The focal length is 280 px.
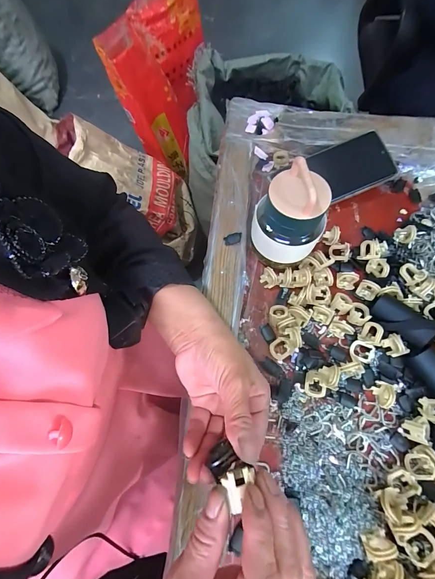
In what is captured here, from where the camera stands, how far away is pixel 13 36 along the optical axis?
4.269 feet

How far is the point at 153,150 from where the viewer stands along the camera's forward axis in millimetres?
857

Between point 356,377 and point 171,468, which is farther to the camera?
point 171,468

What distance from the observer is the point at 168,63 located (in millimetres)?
794

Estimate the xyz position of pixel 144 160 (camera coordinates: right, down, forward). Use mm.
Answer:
(-210, -377, 800)

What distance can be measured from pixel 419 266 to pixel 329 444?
232 millimetres

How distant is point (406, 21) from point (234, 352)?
61.7cm

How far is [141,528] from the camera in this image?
0.347 metres

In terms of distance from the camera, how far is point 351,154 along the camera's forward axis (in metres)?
0.376

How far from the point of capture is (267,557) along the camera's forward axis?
144mm

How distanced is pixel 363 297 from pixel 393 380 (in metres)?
0.096

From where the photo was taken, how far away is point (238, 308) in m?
0.334

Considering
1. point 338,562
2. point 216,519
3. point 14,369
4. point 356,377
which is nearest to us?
point 14,369

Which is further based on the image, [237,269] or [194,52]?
[194,52]

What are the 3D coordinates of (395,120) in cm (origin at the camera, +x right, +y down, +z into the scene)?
(25.8, -24.5, 39.6)

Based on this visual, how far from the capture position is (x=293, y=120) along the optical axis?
1.362ft

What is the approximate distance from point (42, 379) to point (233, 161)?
1.162ft

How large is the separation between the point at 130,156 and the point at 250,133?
473 mm

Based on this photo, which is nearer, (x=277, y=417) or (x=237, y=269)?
(x=277, y=417)

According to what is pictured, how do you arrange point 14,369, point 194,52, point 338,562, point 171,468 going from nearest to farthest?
point 14,369, point 338,562, point 171,468, point 194,52

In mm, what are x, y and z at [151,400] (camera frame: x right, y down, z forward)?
(-76, 127, 331)

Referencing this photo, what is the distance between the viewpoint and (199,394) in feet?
0.807

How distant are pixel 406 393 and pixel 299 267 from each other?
176 mm
